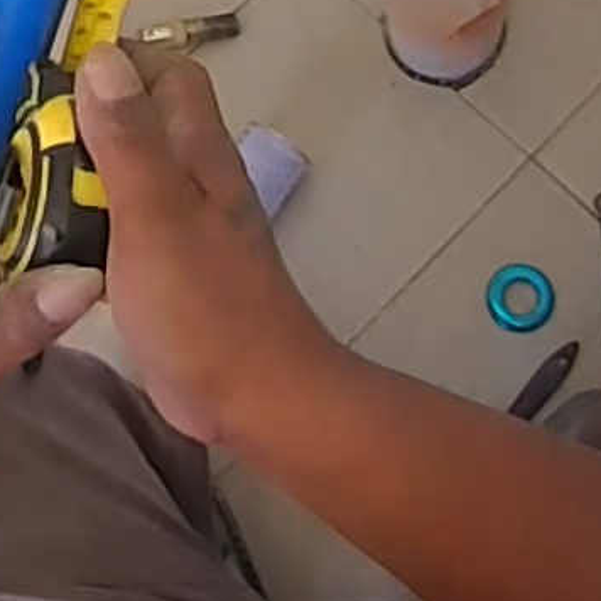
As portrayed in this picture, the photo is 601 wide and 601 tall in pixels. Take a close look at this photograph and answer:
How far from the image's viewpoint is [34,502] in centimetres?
52.3

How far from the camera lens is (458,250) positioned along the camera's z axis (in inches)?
37.26

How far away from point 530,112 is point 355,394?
2.273 ft

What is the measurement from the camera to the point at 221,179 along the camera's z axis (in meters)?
0.335

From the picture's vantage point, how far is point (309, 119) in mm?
959

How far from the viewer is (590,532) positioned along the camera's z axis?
35.1 cm

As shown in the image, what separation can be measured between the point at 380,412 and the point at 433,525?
39 millimetres

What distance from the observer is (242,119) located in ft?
3.176

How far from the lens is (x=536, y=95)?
3.172 ft

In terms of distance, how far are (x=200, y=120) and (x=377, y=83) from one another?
0.631 metres

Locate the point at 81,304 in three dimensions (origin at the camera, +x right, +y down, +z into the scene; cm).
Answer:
(-6.7, 0.0, 33.7)

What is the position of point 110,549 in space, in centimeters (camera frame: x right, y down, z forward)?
(-9.0, 11.7, 53.7)

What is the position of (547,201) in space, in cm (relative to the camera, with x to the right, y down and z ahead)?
(22.7, -9.0, 94.5)

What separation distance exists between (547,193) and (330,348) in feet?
2.138

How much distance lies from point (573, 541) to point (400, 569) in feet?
0.187

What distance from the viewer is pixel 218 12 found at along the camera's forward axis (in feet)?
3.228

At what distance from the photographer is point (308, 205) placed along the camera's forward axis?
3.141ft
